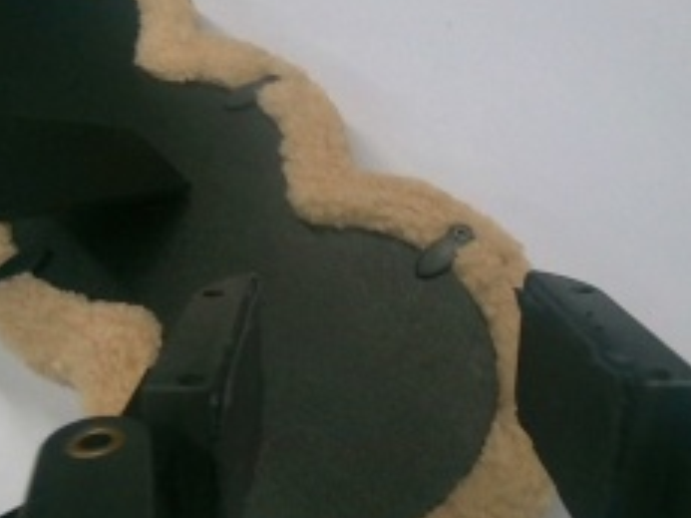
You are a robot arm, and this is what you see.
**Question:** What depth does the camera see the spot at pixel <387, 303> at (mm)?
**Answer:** Roughly 178mm.

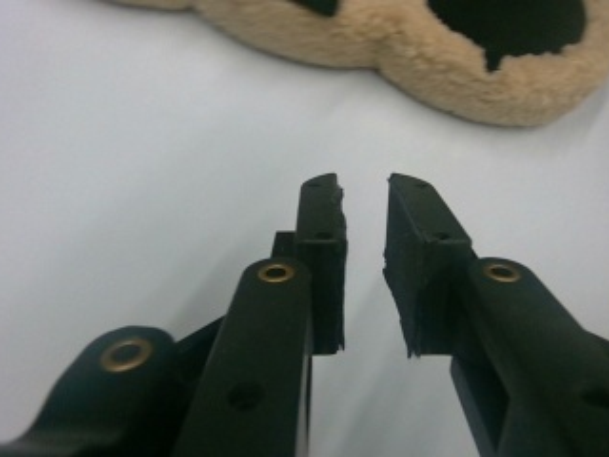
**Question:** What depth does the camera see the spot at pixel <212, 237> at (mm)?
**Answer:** Roughly 151mm.

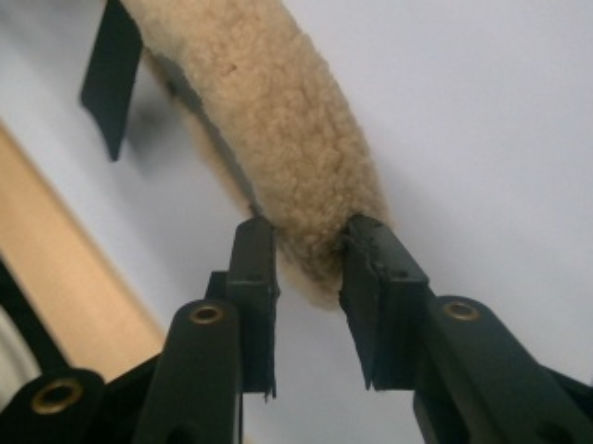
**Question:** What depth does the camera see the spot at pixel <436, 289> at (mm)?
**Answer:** Roughly 196mm.

